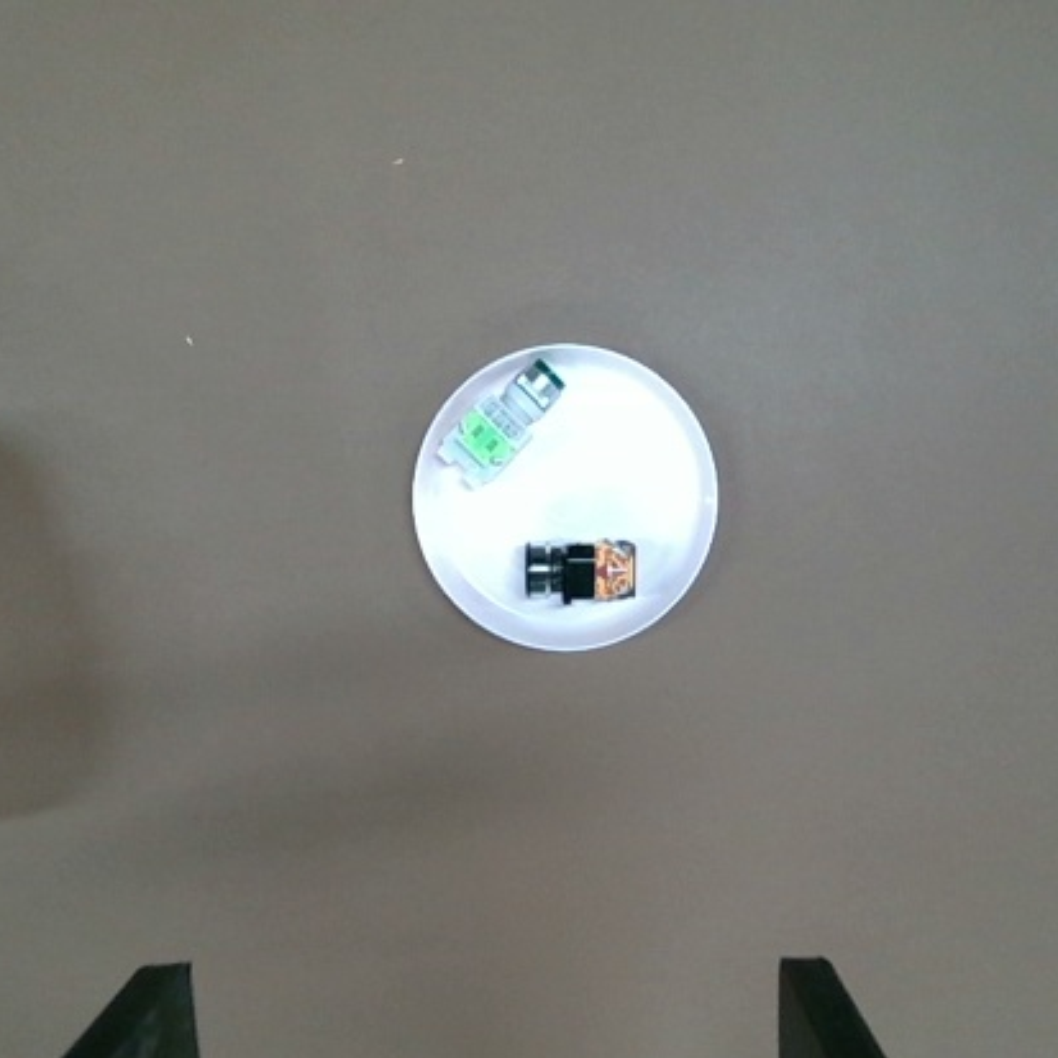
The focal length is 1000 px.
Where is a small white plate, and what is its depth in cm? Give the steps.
Location: (616, 462)
Endpoints: (564, 344), (564, 649)
Span in pixels = 649 - 344 = 305 px
True span ≈ 18.5 cm
Depth = focal length × true span / span in pixels = 1000 × 18.5 / 305 = 60.7 cm
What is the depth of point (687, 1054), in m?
0.67
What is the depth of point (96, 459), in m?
0.62
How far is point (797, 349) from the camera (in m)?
0.60
